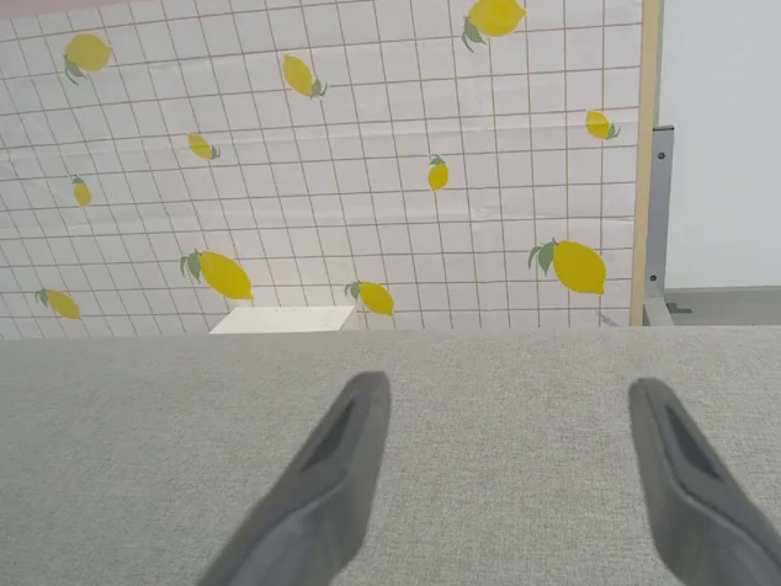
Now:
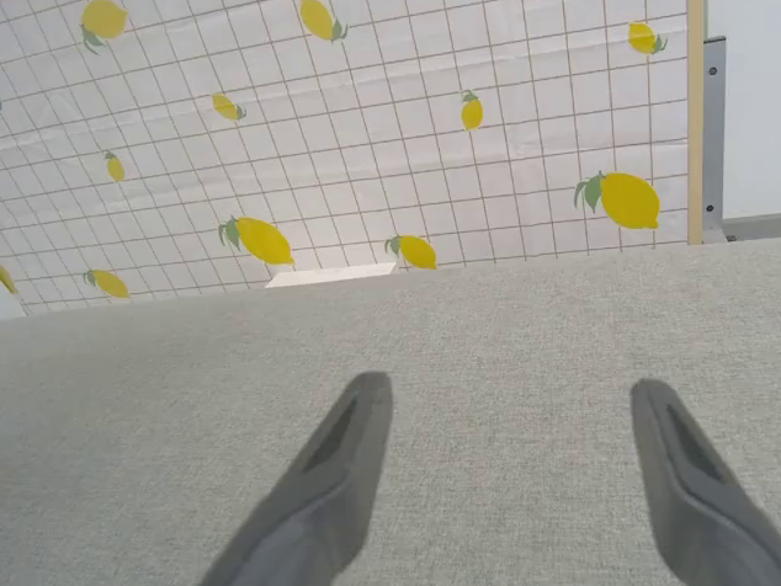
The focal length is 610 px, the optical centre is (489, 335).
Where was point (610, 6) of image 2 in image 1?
[571, 94]
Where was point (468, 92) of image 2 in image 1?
[436, 157]
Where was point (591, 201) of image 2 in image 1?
[544, 265]
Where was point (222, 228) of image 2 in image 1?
[184, 260]
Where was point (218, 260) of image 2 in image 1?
[176, 290]
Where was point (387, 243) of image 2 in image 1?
[347, 287]
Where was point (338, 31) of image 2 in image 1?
[317, 89]
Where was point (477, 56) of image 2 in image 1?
[447, 125]
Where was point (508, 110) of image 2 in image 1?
[472, 176]
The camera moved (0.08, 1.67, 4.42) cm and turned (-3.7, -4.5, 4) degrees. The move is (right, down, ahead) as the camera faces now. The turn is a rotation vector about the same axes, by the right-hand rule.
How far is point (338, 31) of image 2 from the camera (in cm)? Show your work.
Match in image 1: (317, 89)
Lens distortion: small
Without the rotation = (317, 89) rotated by (3.7, 4.5, -4) degrees = (346, 59)
Disparity in y = 59 - 31 = 28 px
Pixels from centre = 59 - 335 = -276 px
Depth = (focal length * move down - pixels from centre * move ahead) / disparity = (610 * 1.67 - (-276) * 4.42) / 28 = (1018.7 - (-1219.92)) / 28 = 2238.62 / 28 = 80.0 cm
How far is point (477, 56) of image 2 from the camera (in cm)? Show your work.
Match in image 1: (447, 125)
Lens distortion: small
Without the rotation = (447, 125) rotated by (3.7, 4.5, -4) degrees = (478, 83)
Disparity in y = 83 - 56 = 27 px
Pixels from centre = 83 - 335 = -252 px
Depth = (focal length * move down - pixels from centre * move ahead) / disparity = (610 * 1.67 - (-252) * 4.42) / 27 = (1018.7 - (-1113.84)) / 27 = 2132.54 / 27 = 79.0 cm
